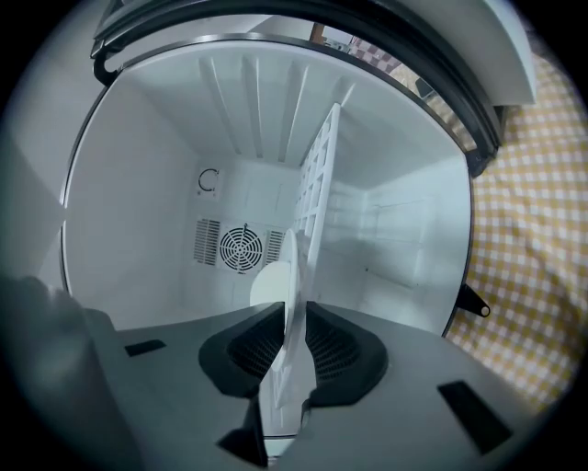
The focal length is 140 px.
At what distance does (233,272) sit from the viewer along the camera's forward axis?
0.845 ft

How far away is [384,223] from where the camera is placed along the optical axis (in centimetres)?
23.4

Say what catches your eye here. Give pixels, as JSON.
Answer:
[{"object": "checked cloth", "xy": [524, 240]}, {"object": "shelf", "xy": [317, 166]}]

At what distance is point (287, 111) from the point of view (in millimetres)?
121

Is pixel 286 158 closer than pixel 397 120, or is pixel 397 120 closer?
pixel 397 120

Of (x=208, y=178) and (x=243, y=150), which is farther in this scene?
(x=208, y=178)

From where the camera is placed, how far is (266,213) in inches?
10.26

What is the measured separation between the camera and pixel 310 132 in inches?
5.88

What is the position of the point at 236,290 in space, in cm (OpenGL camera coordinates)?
(-11.5, -11.1, -26.1)

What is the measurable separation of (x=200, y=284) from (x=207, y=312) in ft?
0.215

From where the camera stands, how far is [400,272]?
18.4 centimetres

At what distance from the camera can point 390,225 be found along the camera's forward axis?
22.0cm

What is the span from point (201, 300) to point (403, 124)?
0.424 meters

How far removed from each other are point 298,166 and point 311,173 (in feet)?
0.368

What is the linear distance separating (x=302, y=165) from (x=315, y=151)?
0.284 feet

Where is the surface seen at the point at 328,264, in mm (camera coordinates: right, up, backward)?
(75, -61, -288)

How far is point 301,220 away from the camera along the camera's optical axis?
0.554ft

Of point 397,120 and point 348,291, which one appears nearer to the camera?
point 397,120
